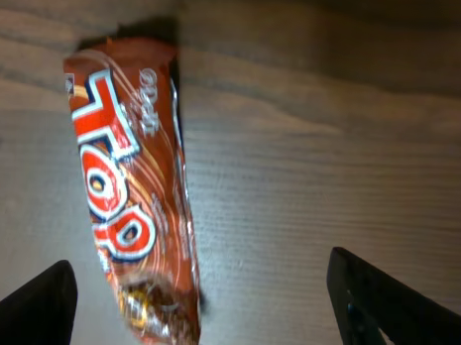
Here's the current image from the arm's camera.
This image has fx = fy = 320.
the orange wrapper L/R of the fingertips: left
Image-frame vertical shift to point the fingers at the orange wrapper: up
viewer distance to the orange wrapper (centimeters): 11.9
